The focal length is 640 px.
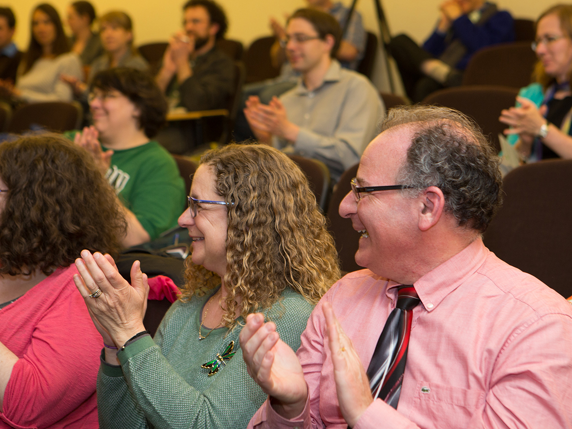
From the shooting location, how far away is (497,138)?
2832 millimetres

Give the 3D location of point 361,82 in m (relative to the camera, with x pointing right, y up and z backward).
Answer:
(0.37, 0.64, -3.13)

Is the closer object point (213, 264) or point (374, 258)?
point (374, 258)

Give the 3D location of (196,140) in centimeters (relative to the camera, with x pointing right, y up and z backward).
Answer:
(-55, 45, -398)

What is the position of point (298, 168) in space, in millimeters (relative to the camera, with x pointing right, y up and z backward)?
(28, 105, -1485)

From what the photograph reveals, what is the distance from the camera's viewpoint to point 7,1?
24.4ft

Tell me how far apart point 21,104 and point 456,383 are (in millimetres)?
4557

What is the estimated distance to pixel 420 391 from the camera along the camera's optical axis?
3.59 feet

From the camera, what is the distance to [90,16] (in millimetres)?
5945

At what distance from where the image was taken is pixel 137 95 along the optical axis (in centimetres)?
268

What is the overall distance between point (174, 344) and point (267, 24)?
4735 millimetres

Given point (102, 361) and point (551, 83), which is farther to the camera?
point (551, 83)

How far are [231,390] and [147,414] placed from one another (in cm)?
17

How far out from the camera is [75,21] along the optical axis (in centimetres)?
590

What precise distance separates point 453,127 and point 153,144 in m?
1.69

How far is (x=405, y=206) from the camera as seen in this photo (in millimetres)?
1169

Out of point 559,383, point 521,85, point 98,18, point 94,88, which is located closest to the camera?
point 559,383

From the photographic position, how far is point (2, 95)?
16.7 ft

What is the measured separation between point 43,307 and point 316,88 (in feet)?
6.74

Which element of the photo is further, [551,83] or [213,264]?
[551,83]

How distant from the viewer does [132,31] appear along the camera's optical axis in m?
5.04

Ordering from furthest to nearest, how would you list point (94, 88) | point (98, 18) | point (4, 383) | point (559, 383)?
point (98, 18)
point (94, 88)
point (4, 383)
point (559, 383)

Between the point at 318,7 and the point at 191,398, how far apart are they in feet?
12.6
